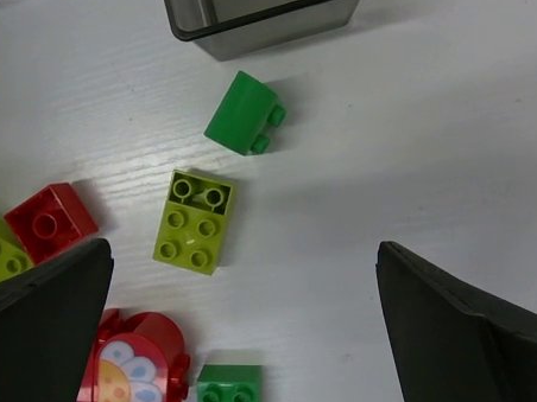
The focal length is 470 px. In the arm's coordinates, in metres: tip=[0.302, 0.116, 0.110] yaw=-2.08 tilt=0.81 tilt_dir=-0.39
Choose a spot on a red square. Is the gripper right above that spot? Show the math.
Red square: at (52, 219)
Going straight down, the gripper lands at: (273, 216)
Error right in the picture: about -0.112 m
Error up in the picture: about -0.002 m
Picture right, in the arm's axes = (cos(yaw), sin(yaw)) = (cos(-2.08), sin(-2.08)) = (-0.487, -0.873)
Picture up, in the arm's axes = (-sin(yaw), cos(yaw)) = (0.873, -0.487)
Move = error right * picture right + error up * picture up = -0.112 * (-0.487, -0.873) + (-0.002) * (0.873, -0.487) = (0.053, 0.099) m
New position = tip + move = (0.302, 0.116) + (0.053, 0.099) = (0.355, 0.215) m
Length of the move = sqrt(0.053^2 + 0.099^2) = 0.112 m
Lined up (within 0.02 m)? 0.112 >= 0.02, so no
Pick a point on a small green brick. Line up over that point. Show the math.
Small green brick: at (229, 390)
Going straight down, the gripper lands at: (273, 216)
Error right in the picture: about -0.020 m
Error up in the picture: about -0.088 m
Picture right, in the arm's axes = (cos(yaw), sin(yaw)) = (cos(-2.08), sin(-2.08)) = (-0.487, -0.873)
Picture up, in the arm's axes = (-sin(yaw), cos(yaw)) = (0.873, -0.487)
Move = error right * picture right + error up * picture up = -0.020 * (-0.487, -0.873) + (-0.088) * (0.873, -0.487) = (-0.067, 0.060) m
New position = tip + move = (0.302, 0.116) + (-0.067, 0.060) = (0.235, 0.176) m
Length of the move = sqrt((-0.067)^2 + 0.060^2) = 0.090 m
Lined up already (within 0.02 m)? 0.090 >= 0.02, so no
